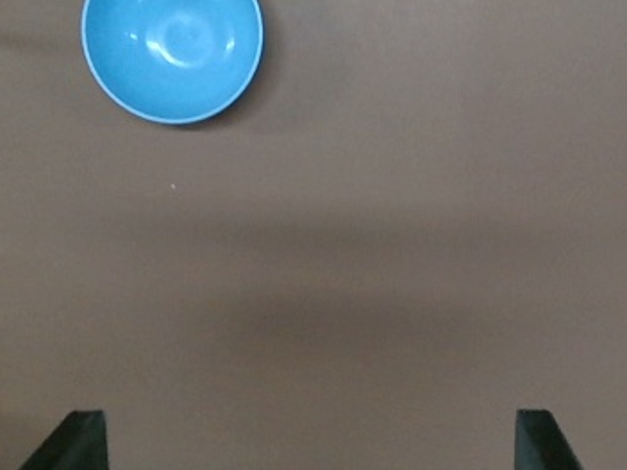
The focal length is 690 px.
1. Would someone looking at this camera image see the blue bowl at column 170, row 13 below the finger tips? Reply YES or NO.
NO
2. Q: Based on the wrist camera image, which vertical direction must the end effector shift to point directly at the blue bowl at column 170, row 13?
up
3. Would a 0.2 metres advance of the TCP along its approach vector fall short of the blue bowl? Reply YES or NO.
YES
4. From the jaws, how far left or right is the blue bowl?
0.138 metres left
